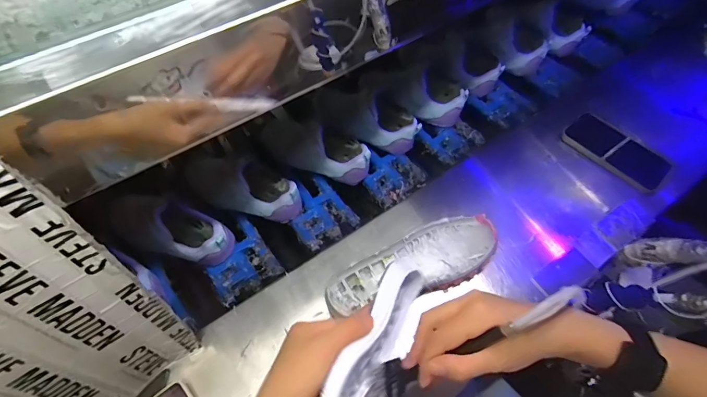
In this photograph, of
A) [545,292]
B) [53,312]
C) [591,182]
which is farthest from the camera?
[591,182]

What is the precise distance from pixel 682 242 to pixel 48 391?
0.707m

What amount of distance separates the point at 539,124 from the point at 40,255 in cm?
72.1

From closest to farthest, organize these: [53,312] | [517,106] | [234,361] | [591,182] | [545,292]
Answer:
1. [53,312]
2. [234,361]
3. [545,292]
4. [591,182]
5. [517,106]

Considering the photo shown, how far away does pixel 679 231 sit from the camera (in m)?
0.736

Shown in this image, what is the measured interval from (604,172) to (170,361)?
26.91 inches

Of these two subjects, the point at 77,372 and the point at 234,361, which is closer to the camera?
the point at 77,372

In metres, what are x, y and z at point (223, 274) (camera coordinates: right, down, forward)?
(-0.188, 0.111, 0.559)

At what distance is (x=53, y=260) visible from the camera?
284 millimetres

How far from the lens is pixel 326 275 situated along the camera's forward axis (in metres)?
0.529

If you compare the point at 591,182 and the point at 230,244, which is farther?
the point at 591,182

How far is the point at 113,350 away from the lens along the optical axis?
384 mm

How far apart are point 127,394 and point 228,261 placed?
19.5cm

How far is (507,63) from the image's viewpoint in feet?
2.524

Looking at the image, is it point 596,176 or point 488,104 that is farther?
point 488,104

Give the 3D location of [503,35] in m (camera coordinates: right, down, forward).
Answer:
(0.289, -0.315, 0.743)

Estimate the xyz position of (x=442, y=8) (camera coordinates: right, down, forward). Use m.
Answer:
(0.227, -0.487, 0.985)

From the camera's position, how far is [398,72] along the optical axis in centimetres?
68.8

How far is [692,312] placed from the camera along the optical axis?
1.079 feet

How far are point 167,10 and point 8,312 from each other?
25.1cm

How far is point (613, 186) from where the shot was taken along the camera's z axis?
612 mm

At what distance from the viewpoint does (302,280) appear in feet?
1.724

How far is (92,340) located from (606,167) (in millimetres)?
721
